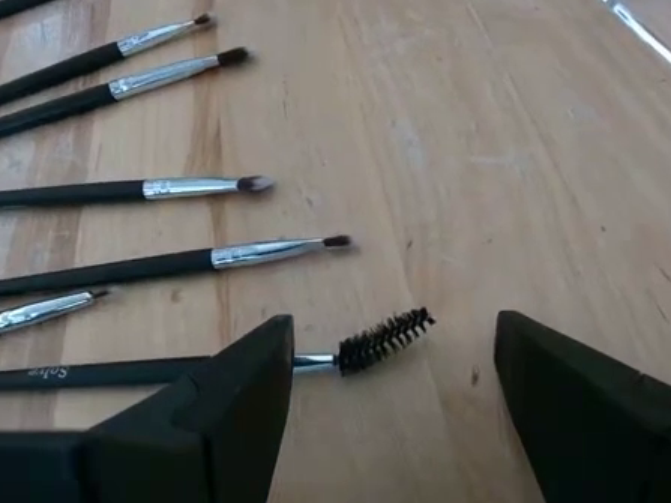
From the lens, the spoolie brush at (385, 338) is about 11.1 cm away.
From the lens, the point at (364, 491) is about 9.9 cm away.
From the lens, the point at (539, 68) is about 14.6 cm away.
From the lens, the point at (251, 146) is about 15.3 cm away.
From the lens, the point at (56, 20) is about 21.1 cm away.
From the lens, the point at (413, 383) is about 10.8 cm away.
